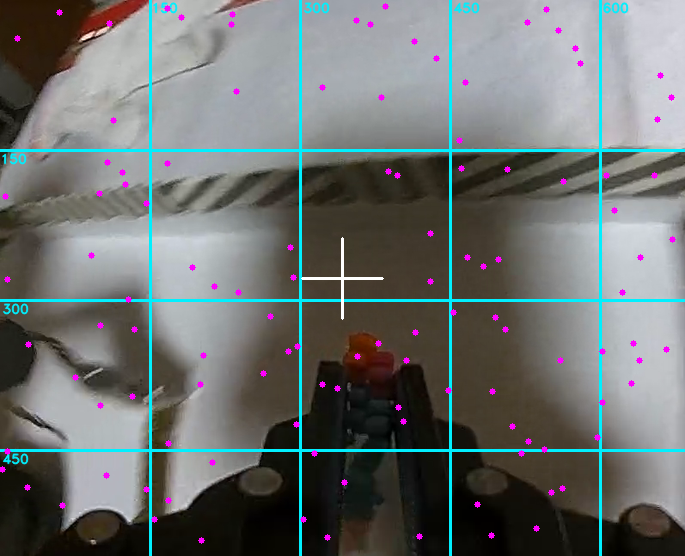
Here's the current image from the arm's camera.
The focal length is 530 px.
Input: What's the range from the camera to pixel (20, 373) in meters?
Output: 0.124 m
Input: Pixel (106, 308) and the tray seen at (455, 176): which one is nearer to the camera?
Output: the tray seen at (455, 176)
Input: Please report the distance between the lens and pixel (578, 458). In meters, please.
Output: 0.120 m
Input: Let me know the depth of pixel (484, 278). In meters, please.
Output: 0.148 m
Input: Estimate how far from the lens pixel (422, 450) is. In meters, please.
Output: 0.090 m
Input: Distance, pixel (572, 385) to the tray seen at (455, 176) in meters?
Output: 0.063 m
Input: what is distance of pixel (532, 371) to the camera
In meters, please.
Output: 0.133 m
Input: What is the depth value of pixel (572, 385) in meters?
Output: 0.127 m
